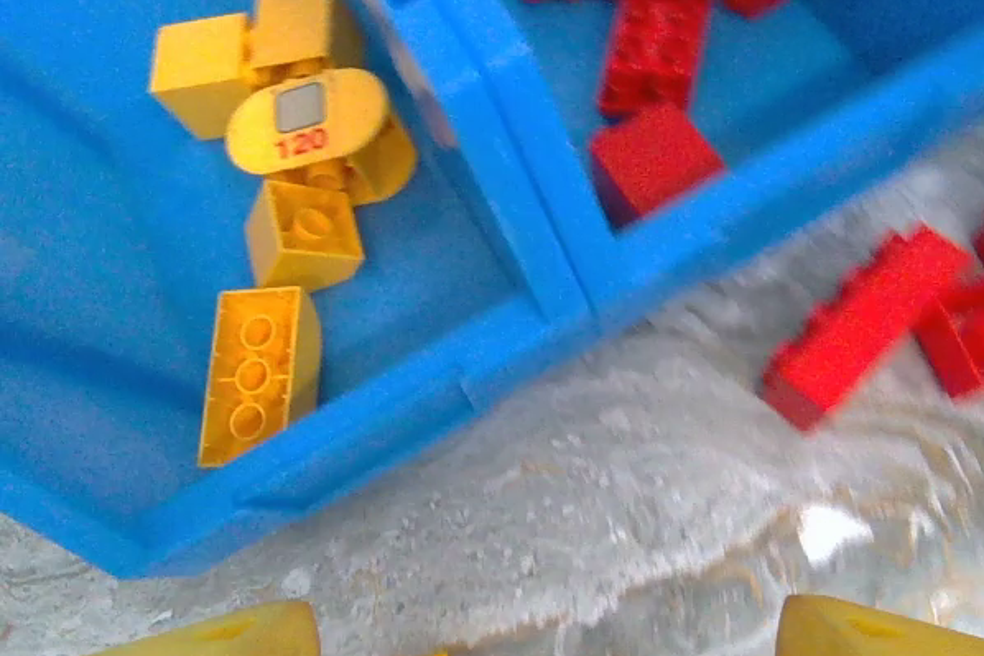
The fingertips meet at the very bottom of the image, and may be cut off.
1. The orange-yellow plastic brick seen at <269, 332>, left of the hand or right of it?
Left.
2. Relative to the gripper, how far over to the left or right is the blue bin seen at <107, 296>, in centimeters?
15.2 cm left.
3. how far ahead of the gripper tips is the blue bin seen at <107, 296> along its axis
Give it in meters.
0.146 m.
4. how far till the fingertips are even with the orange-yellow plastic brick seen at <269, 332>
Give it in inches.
5.7 in.
